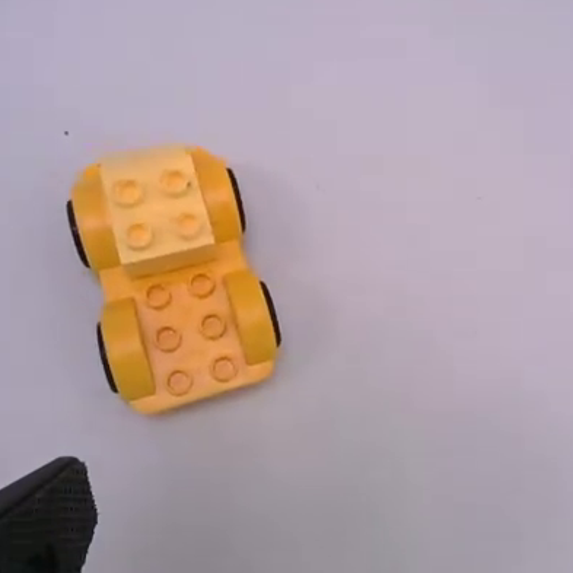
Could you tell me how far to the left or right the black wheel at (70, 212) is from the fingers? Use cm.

10.3 cm to the left, roughly.

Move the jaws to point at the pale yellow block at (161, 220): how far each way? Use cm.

Jog 6.8 cm to the left and 0.6 cm up.

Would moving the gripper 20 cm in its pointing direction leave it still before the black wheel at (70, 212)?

nope

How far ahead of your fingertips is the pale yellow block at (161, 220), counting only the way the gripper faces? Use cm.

About 11.0 cm.

